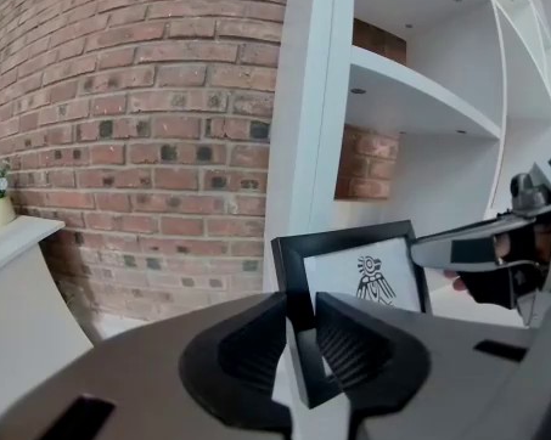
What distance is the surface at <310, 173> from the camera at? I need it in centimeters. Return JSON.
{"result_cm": 12.1}

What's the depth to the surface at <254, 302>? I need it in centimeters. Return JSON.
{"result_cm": 9.5}

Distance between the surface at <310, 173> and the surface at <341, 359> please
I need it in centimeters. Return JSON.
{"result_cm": 11.4}

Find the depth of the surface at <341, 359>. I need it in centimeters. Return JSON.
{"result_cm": 8.2}

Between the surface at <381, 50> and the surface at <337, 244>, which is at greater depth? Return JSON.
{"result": "surface at <381, 50>"}

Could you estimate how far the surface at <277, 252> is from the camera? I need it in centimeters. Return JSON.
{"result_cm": 11.5}

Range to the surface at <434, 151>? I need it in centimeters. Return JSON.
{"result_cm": 24.4}

